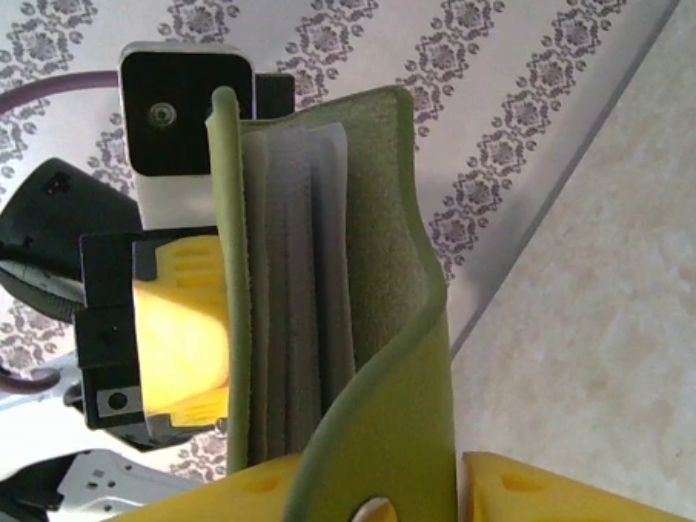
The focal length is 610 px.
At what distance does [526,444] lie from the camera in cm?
54.1

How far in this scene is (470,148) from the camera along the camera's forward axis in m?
0.78

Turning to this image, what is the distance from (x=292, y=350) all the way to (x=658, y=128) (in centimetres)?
61.5

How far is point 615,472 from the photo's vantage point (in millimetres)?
425

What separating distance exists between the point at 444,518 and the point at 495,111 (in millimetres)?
739

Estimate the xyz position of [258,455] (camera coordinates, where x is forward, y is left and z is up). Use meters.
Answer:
(0.099, 0.014, -0.031)

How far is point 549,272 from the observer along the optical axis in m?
0.66

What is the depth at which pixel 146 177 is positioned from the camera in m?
0.21

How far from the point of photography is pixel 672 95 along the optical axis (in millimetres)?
601

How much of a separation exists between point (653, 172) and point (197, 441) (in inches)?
24.76

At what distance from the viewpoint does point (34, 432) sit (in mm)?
400

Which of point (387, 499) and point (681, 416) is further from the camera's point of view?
point (681, 416)

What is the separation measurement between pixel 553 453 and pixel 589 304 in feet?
0.48

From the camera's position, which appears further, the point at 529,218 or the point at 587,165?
the point at 529,218

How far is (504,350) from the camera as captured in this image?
0.66 m

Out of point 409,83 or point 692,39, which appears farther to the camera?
point 409,83

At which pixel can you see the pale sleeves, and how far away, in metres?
[300, 278], 0.096 metres

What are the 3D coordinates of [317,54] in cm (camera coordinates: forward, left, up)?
(73.2, 3.6, 25.0)
